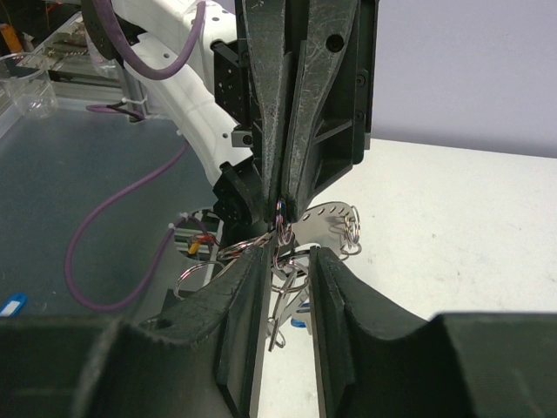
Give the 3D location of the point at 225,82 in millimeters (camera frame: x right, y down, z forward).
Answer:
(-45, -110, 331)

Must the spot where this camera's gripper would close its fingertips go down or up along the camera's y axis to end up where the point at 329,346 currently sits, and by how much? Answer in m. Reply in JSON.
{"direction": "down", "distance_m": 0.018}

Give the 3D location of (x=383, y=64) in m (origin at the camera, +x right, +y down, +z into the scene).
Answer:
(0.179, -0.246, 0.634)

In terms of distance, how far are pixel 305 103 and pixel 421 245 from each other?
478 mm

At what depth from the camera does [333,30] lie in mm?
163

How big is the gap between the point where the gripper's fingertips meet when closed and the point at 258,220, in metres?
0.340

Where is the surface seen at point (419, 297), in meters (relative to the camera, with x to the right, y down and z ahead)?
(0.197, 0.123, 0.515)

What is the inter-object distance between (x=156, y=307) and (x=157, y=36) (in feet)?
1.054

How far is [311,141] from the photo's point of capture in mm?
154

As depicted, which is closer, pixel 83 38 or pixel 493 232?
pixel 493 232

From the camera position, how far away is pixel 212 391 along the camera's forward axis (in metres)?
0.061

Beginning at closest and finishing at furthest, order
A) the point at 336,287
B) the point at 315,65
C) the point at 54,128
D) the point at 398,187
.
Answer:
1. the point at 336,287
2. the point at 315,65
3. the point at 398,187
4. the point at 54,128

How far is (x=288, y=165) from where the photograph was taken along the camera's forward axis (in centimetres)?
14.6

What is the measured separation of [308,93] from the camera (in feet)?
0.518

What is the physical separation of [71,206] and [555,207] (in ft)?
2.655

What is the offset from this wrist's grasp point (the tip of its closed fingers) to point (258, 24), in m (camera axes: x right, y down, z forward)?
(-0.013, -0.100, 0.018)

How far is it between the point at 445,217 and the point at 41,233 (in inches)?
24.49

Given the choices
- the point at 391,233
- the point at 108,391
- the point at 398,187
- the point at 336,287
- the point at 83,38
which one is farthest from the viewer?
the point at 83,38

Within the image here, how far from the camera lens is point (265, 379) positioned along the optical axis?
1.441ft

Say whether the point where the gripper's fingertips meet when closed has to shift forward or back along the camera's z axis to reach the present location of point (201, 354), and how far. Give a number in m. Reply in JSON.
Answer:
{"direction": "back", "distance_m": 0.097}

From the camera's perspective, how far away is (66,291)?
502 millimetres

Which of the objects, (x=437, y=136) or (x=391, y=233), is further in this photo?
(x=437, y=136)

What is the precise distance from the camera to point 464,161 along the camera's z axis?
0.706 m

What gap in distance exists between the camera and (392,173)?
675 mm

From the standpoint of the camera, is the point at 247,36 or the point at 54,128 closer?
the point at 247,36

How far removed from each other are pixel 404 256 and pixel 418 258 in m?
0.021

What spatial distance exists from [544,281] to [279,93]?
0.571 m
